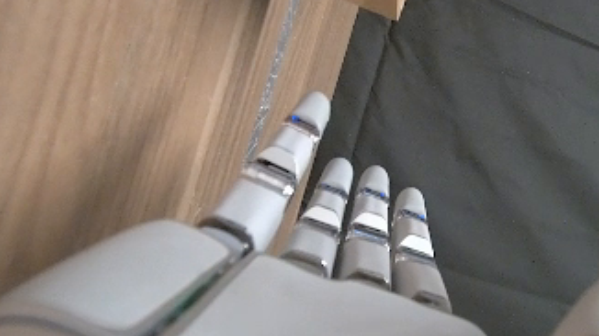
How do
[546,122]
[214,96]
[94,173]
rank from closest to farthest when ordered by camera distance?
[94,173]
[214,96]
[546,122]

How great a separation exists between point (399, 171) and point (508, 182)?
0.17m

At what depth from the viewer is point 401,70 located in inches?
23.31

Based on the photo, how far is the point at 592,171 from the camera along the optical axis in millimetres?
540

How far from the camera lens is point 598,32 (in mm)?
552

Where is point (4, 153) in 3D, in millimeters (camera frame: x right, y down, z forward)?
(-81, -4, 148)

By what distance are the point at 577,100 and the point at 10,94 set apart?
0.65 meters

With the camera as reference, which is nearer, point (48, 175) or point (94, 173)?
point (48, 175)

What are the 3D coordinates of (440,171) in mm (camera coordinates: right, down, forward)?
(208, 4, 575)

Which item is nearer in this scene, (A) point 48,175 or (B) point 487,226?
(A) point 48,175

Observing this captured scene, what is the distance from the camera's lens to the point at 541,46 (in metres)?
0.56

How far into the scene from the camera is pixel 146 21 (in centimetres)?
18.5

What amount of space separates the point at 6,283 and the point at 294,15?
24.5cm

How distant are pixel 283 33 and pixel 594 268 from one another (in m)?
0.55

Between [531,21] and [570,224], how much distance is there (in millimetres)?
301

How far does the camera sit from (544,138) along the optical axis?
1.818 feet

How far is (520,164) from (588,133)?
0.403ft

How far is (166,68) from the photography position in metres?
0.21

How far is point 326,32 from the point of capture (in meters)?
0.44

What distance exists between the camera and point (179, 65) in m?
0.21

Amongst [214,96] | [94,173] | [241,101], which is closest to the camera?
[94,173]

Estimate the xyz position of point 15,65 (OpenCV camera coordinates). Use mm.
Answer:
(-75, -26, 142)

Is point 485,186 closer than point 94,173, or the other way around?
point 94,173
